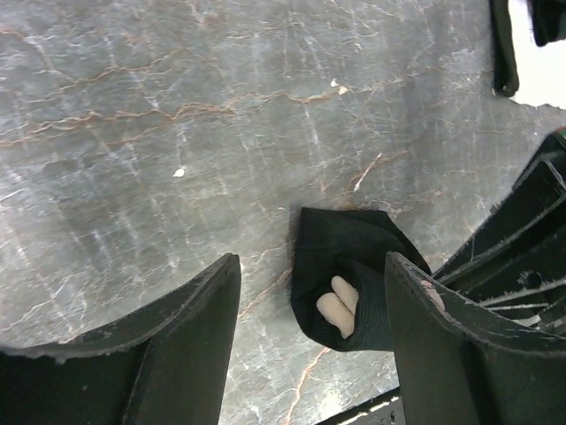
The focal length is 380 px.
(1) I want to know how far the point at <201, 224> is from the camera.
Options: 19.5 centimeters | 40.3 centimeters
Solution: 19.5 centimeters
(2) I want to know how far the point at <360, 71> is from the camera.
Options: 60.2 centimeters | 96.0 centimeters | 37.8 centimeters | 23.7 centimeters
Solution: 23.7 centimeters
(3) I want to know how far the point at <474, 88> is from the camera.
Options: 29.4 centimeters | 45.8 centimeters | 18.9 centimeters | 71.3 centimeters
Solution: 29.4 centimeters
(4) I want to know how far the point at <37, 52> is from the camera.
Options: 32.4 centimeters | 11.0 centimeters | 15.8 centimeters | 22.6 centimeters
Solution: 15.8 centimeters
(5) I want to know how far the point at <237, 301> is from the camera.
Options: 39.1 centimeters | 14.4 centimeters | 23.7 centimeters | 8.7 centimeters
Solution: 14.4 centimeters
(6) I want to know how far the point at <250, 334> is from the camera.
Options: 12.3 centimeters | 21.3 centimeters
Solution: 21.3 centimeters
